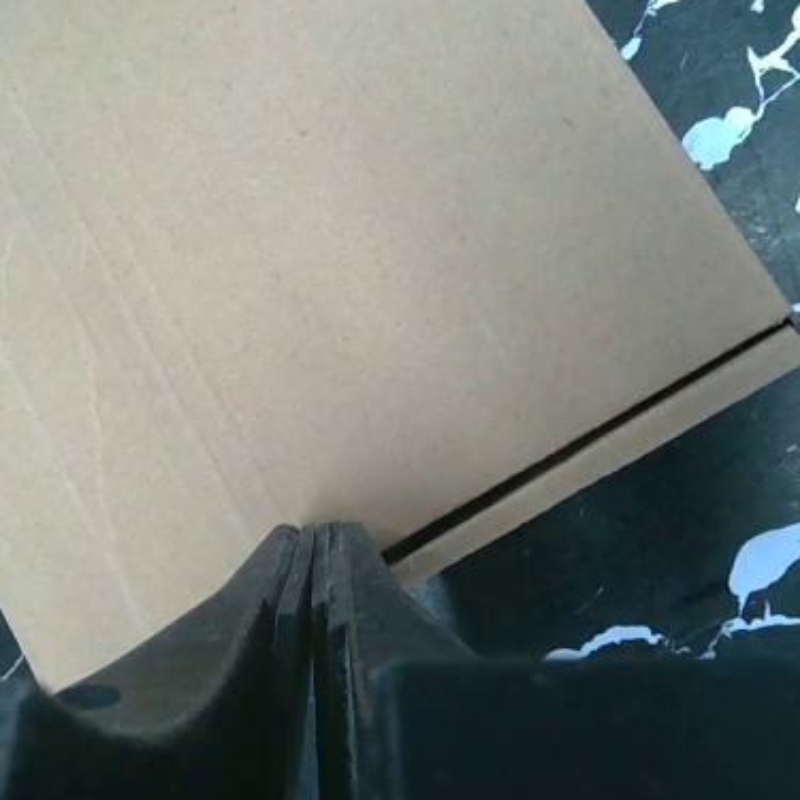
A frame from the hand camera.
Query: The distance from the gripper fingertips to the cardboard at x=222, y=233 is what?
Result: Roughly 59 millimeters
